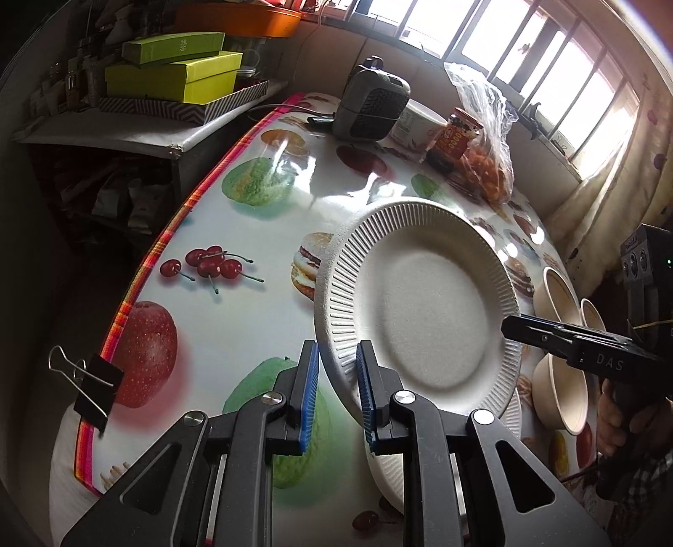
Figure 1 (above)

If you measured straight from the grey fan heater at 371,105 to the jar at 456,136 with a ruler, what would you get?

About 186 millimetres, straight-line.

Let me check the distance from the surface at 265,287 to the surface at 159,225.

About 452 millimetres.

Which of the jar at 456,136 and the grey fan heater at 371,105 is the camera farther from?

The jar is more distant.

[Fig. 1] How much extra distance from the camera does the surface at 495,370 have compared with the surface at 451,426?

About 92 millimetres further away.

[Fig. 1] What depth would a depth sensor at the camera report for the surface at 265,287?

Approximately 200 millimetres.

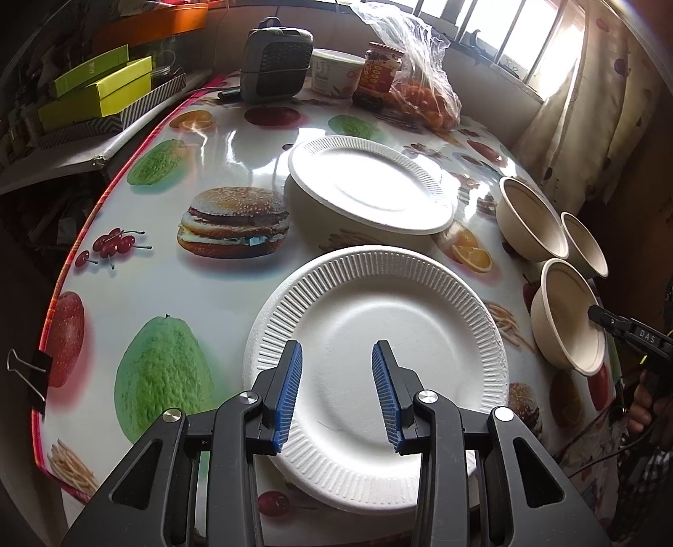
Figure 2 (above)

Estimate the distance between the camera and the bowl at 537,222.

It's roughly 277 millimetres from the lens.

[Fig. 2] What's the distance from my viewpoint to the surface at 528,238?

Its depth is about 220 millimetres.

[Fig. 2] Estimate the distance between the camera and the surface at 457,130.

Approximately 484 millimetres.

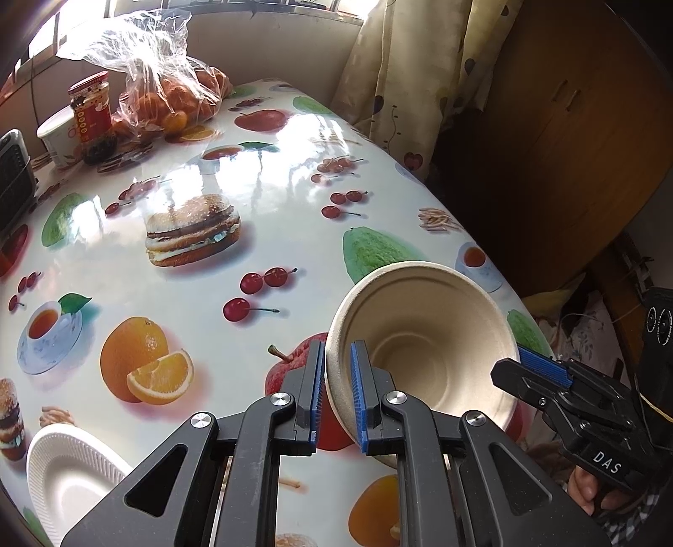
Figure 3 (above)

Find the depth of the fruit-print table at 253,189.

255 millimetres from the camera.

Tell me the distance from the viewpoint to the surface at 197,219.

Roughly 218 millimetres.

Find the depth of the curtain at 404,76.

About 383 millimetres.

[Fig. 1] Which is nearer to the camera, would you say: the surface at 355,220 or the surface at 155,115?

It's the surface at 355,220.

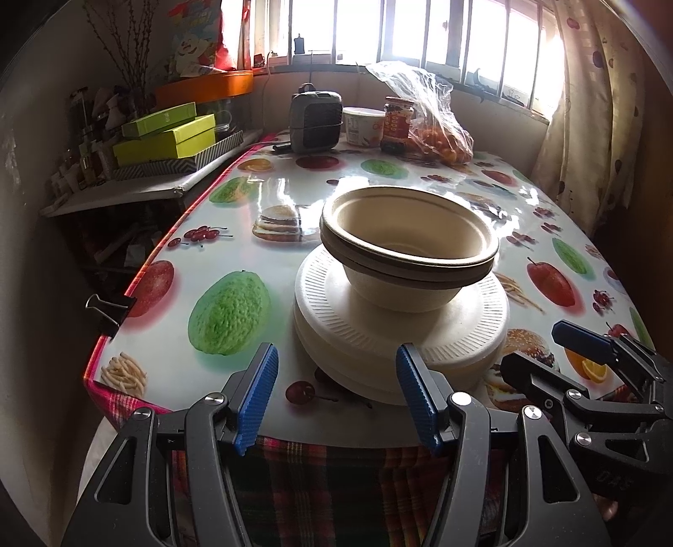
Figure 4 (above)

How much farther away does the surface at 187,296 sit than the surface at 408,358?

About 112 millimetres.

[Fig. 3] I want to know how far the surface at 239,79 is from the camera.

I'd say 440 millimetres.

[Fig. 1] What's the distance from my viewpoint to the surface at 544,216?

It's about 713 millimetres away.

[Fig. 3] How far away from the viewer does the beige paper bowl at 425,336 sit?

Roughly 176 millimetres from the viewpoint.

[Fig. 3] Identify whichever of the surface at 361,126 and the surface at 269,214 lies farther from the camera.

The more distant is the surface at 361,126.

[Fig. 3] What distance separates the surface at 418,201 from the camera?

304 millimetres.

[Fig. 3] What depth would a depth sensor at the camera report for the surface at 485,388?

142 millimetres from the camera.

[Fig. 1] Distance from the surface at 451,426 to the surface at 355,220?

Close to 120 millimetres.

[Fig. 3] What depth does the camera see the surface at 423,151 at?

Maybe 491 millimetres.

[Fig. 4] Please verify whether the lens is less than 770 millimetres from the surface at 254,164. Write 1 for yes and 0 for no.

1

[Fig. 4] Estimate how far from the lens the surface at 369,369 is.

Depth: 144 millimetres.

